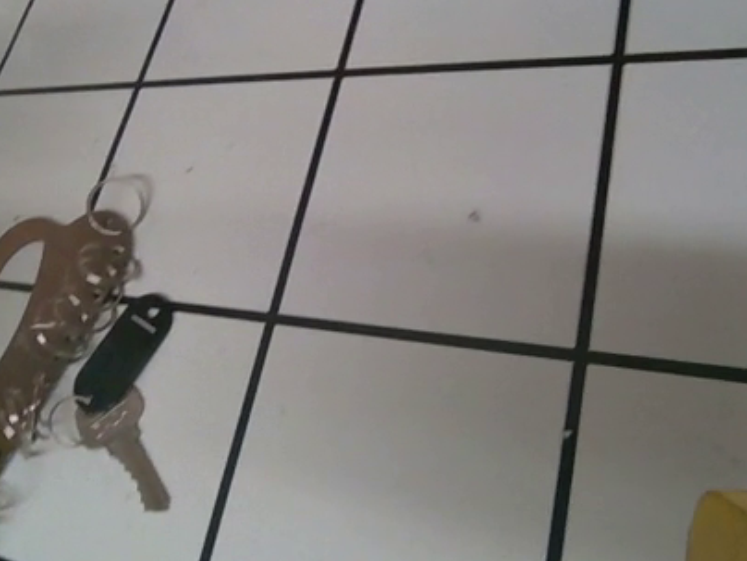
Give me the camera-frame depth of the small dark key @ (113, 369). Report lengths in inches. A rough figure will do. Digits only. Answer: 10
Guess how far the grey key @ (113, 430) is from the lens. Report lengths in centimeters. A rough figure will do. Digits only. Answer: 26
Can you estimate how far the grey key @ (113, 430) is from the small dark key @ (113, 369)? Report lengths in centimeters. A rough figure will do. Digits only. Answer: 2
